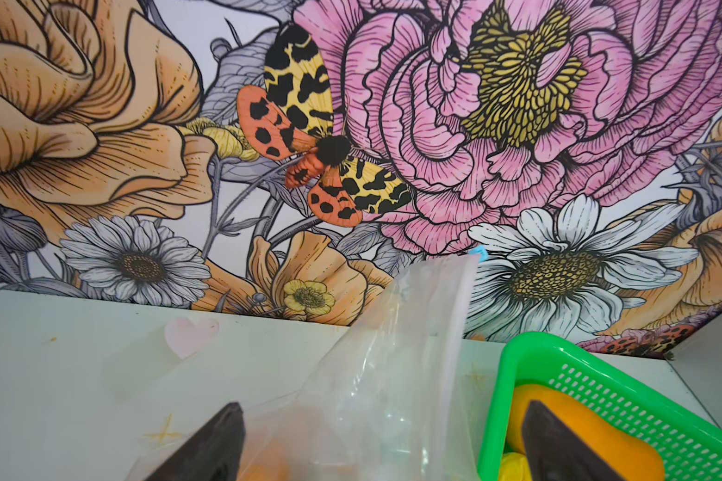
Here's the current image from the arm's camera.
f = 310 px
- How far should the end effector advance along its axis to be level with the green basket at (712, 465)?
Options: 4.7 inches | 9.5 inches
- 4.7 inches
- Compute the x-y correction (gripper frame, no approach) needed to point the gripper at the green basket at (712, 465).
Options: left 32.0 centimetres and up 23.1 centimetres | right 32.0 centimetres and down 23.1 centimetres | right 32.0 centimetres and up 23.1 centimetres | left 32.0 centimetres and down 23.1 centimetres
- right 32.0 centimetres and down 23.1 centimetres
